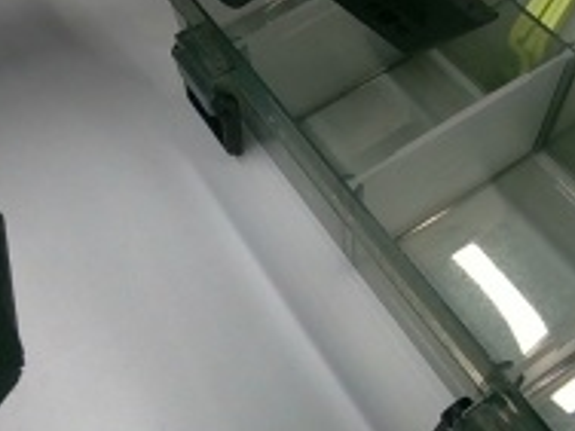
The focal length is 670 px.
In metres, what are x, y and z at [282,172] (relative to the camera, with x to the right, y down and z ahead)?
(-0.001, -0.012, 0.187)

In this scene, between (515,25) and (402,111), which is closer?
(515,25)

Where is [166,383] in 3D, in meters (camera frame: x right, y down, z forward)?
(-0.030, 0.042, 0.167)

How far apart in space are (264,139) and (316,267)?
0.04 m

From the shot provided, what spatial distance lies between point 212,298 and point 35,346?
0.158 feet

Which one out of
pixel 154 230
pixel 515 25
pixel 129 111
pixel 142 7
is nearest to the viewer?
pixel 515 25

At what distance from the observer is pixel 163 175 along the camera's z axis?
19.6 cm

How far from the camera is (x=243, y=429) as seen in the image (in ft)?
0.52

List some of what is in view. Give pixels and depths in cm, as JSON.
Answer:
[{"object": "sheet", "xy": [93, 233], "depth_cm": 18.8}]

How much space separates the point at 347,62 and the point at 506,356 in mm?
90

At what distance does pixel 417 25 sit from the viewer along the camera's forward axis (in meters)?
0.16

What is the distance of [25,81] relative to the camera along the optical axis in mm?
218

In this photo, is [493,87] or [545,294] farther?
[493,87]

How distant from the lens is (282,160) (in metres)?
0.18

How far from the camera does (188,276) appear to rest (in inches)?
7.08

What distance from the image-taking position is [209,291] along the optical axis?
0.18m

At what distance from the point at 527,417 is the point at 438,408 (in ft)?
0.15

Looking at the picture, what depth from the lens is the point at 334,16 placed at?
17.1 centimetres
